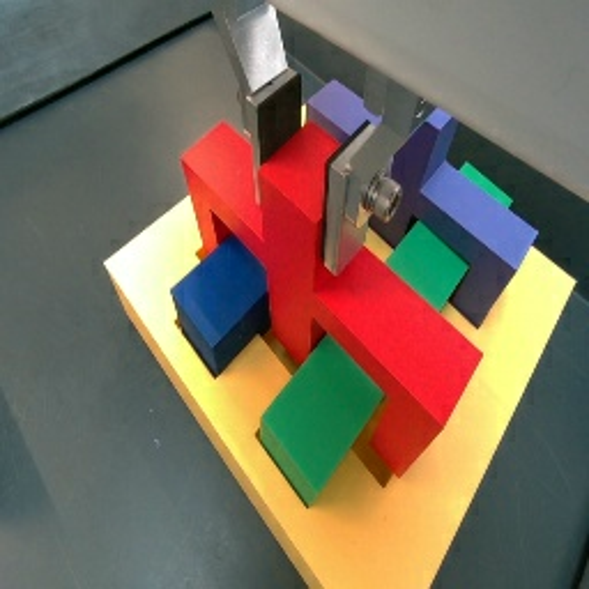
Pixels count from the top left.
**Estimate the real-world distance between the spot at pixel (x=86, y=380) and the spot at pixel (x=576, y=249).**
Around 392 millimeters, point to point.

**how far away is the spot at pixel (x=339, y=256) from the camera in this shot**
132 millimeters.

**What's the camera's distance to the spot at pixel (x=86, y=380)?**
It's 255 millimeters away.

**How far is the spot at pixel (x=219, y=169) to the spot at pixel (x=343, y=534)?**
roughly 149 millimeters

**How far off is the spot at pixel (x=523, y=166) from whoever took this picture?**
It's roughly 294 millimeters from the lens.

**camera to the spot at pixel (x=408, y=116) distance pls**
About 97 millimeters.

